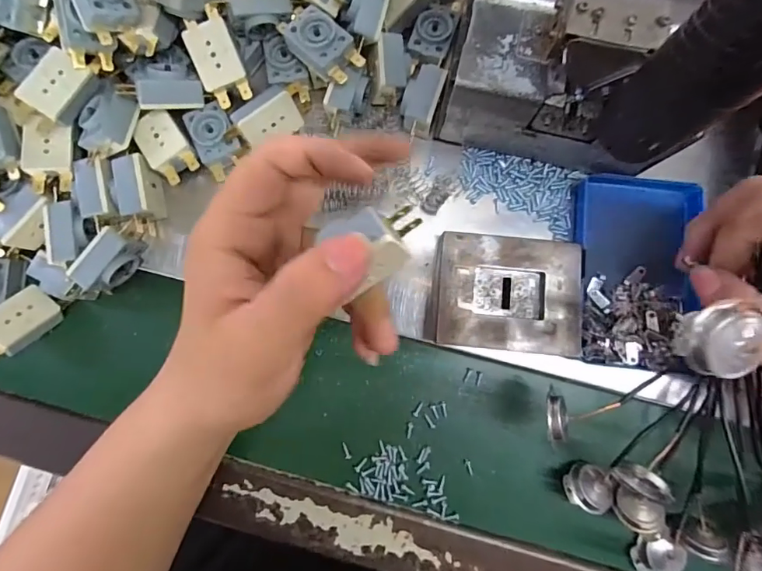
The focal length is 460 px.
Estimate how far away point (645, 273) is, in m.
0.271
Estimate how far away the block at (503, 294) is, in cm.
27.2
